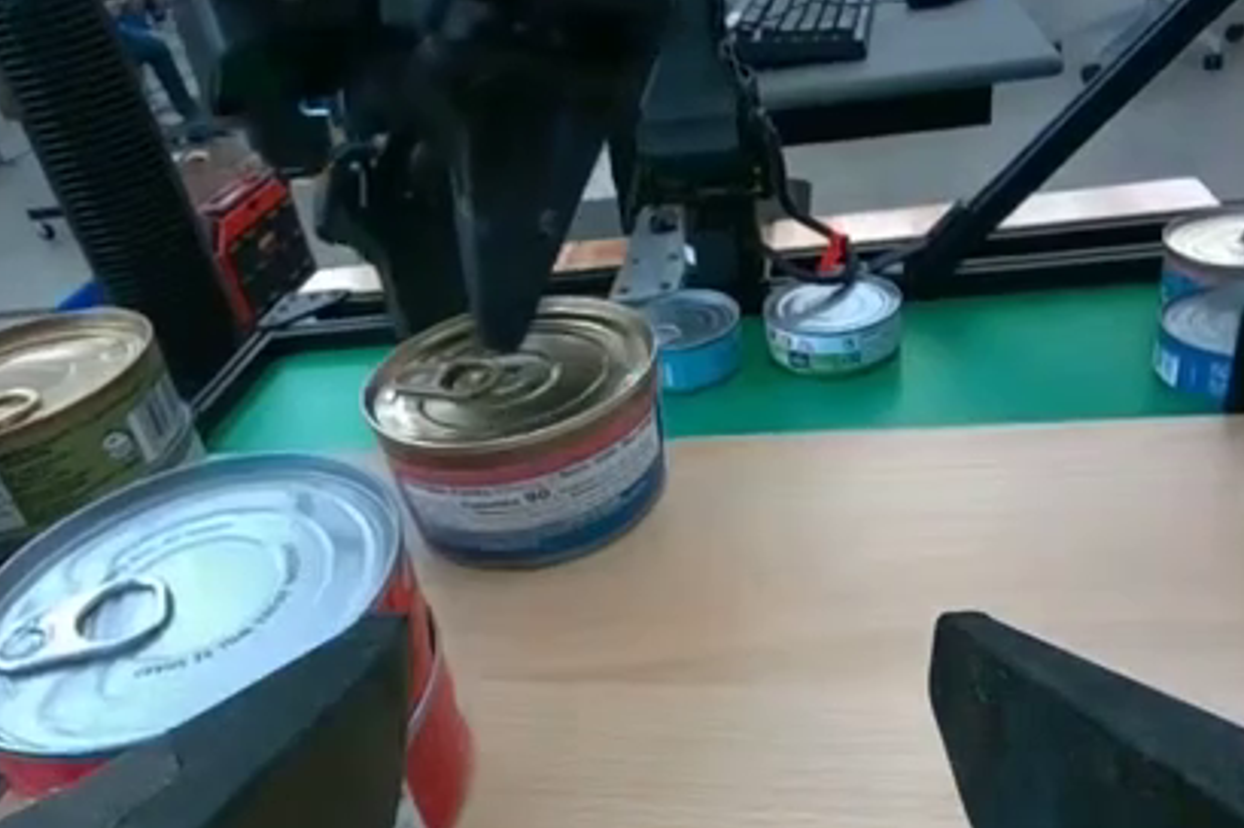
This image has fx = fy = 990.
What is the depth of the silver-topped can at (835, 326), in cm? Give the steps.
Real span ~ 7.9 cm
Endpoints: (768, 334), (898, 319)
Apparent span = sqrt((898 - 768)**2 + (334 - 319)**2) = 131 px
Distance = focal length * real span / apparent span = 990 * 7.9 / 131 = 59.7 cm
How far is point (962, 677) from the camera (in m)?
0.100
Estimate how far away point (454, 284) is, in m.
0.351
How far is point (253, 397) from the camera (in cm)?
73.9
